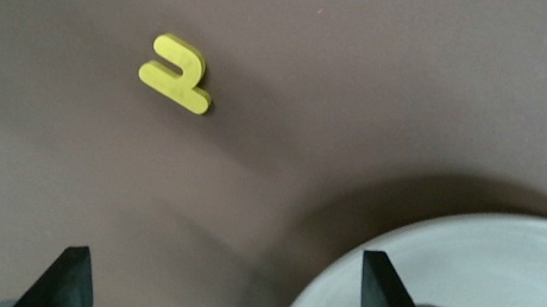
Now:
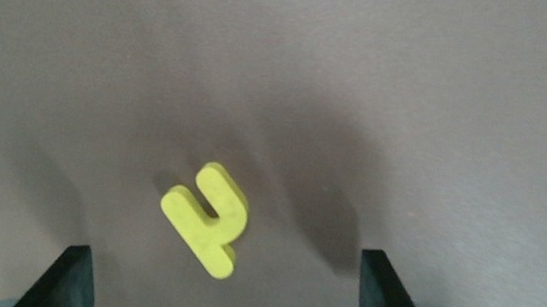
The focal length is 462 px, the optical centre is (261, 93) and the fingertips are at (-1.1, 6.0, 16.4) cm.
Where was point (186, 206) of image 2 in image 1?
[157, 72]
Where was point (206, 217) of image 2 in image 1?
[175, 74]
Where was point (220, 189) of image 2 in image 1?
[173, 48]
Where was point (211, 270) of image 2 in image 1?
[192, 109]
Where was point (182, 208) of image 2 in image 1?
[155, 74]
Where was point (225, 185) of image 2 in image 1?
[176, 44]
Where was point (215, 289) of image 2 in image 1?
[201, 125]
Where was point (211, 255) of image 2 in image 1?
[188, 98]
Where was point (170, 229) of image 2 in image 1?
[152, 91]
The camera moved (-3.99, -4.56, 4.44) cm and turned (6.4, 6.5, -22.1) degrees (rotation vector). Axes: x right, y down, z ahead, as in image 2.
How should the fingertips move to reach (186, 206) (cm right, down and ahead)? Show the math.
Same point in image 1: (157, 72)
Lens distortion: small
Corrected for the turn = (157, 72) rotated by (-6.4, -6.5, 22.1) degrees = (108, 74)
Shift in y = 74 - 206 = -132 px
Pixels from centre = 74 - 93 = -19 px
Depth = (focal length · move down - pixels from centre · move ahead) / shift = (462 · (-4.56) - (-19) · 4.44) / (-132) = (-2106.72 - (-84.36)) / (-132) = -2022.36 / (-132) = 15.3 cm
Right of the camera = (x - centre x) · depth / focal length = (186 - 261) · 15.3 / 462 = -2.5 cm
Down from the camera = (y - centre y) · depth / focal length = (206 - 93) · 15.3 / 462 = 3.7 cm
Offset = (right, down, depth) - fingertips = (-2.5, 3.7, 15.3) - (-1.1, 6.0, 16.4) = (-1.4, -2.3, -1.1) cm
Between the fingers? no
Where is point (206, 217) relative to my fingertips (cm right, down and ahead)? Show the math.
Same point in image 1: (175, 74)
Lens distortion: small
Corrected for the turn = (175, 74) rotated by (-6.4, -6.5, 22.1) degrees = (125, 83)
Shift in y = 83 - 217 = -134 px
Pixels from centre = 83 - 93 = -10 px
Depth = (focal length · move down - pixels from centre · move ahead) / shift = (462 · (-4.56) - (-10) · 4.44) / (-134) = (-2106.72 - (-44.4)) / (-134) = -2062.32 / (-134) = 15.4 cm
Right of the camera = (x - centre x) · depth / focal length = (206 - 261) · 15.4 / 462 = -1.8 cm
Down from the camera = (y - centre y) · depth / focal length = (217 - 93) · 15.4 / 462 = 4.1 cm
Offset = (right, down, depth) - fingertips = (-1.8, 4.1, 15.4) - (-1.1, 6.0, 16.4) = (-0.7, -1.9, -1.0) cm
Between the fingers? no
